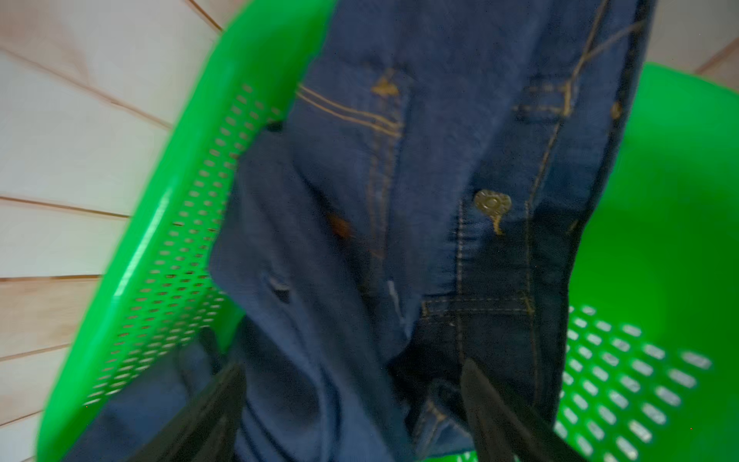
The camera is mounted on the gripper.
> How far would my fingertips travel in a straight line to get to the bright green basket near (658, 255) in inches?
5.1 inches
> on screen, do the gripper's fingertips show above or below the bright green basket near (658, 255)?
below
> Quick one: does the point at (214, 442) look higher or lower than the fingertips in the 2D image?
lower
